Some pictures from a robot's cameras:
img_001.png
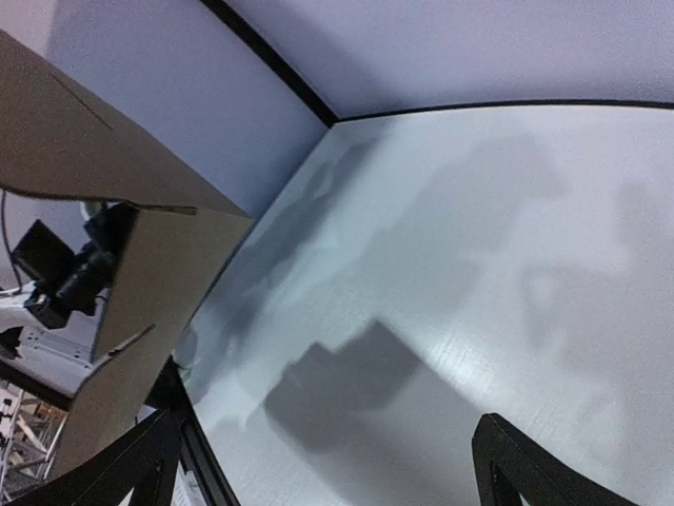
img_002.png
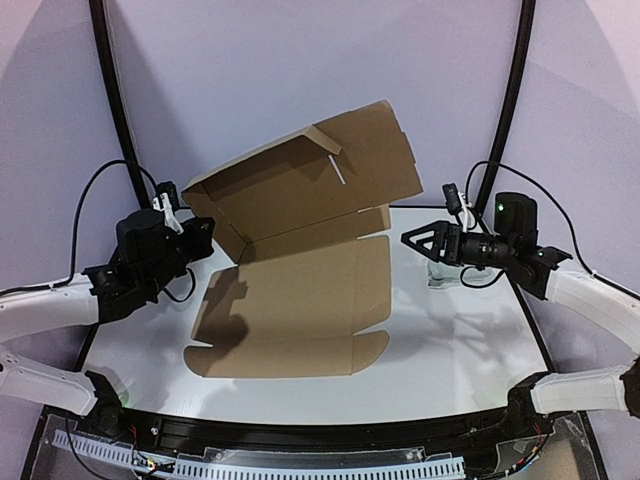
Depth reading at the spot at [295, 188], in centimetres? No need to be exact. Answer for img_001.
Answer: 82 centimetres
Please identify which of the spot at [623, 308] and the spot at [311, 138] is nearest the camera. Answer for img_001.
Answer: the spot at [623, 308]
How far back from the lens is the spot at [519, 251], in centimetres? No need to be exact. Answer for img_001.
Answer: 35 centimetres
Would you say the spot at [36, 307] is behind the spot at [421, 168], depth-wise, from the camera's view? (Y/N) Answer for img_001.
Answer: N
